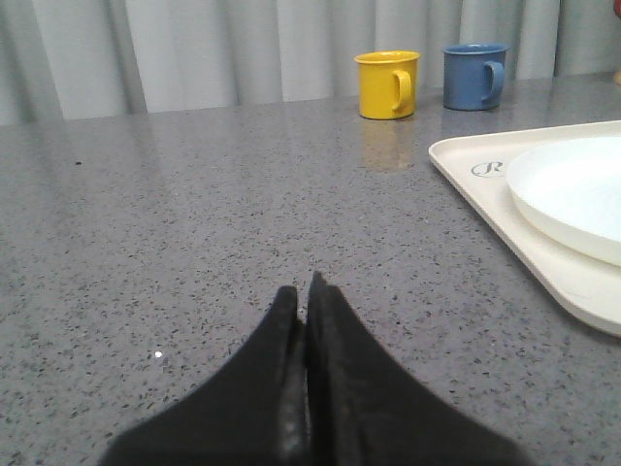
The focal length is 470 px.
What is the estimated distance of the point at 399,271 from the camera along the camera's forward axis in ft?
0.888

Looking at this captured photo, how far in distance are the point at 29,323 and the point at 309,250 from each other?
0.159m

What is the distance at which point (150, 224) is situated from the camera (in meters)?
0.353

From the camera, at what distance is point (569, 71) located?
2.347 feet

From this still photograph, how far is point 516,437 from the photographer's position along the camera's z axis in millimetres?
170

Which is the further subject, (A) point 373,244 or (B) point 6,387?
(A) point 373,244

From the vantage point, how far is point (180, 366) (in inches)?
8.51

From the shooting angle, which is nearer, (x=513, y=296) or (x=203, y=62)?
(x=513, y=296)

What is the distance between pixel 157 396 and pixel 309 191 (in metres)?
0.217

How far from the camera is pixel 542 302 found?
237 mm

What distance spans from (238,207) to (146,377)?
17.6 centimetres

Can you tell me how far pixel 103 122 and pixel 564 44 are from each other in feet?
2.202

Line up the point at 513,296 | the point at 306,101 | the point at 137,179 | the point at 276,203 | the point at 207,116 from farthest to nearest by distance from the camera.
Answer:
the point at 306,101 → the point at 207,116 → the point at 137,179 → the point at 276,203 → the point at 513,296

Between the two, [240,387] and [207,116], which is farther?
[207,116]

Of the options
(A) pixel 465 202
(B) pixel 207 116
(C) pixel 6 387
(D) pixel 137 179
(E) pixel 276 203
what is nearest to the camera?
(C) pixel 6 387

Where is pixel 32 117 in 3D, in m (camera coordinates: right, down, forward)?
(-0.416, -0.139, 0.716)

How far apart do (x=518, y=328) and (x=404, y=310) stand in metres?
0.052

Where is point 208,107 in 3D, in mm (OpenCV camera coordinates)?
(-151, -152, 697)

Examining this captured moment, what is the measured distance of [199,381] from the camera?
20.6cm

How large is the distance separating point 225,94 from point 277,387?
660mm

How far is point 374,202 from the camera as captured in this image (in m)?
0.359

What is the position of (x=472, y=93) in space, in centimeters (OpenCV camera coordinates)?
(18.8, -13.8, 56.0)

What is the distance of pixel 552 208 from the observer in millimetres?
320
